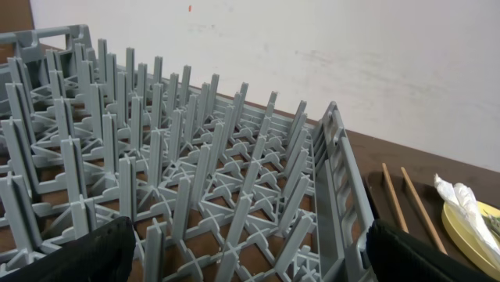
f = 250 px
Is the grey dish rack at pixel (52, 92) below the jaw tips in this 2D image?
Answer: No.
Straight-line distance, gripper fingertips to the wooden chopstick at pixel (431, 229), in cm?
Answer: Close to 38.9 centimetres.
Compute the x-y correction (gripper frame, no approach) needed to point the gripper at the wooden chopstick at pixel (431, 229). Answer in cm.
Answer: It's 26.2 centimetres to the right and 20.4 centimetres down in the gripper's frame.
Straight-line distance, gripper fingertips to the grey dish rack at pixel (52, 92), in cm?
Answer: Close to 43.4 centimetres.
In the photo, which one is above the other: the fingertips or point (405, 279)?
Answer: The fingertips appear above point (405, 279) in the photo.
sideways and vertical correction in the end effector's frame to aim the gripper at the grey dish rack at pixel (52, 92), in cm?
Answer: The sideways and vertical offset from the gripper's axis to the grey dish rack at pixel (52, 92) is 30.6 centimetres to the left and 3.1 centimetres down.
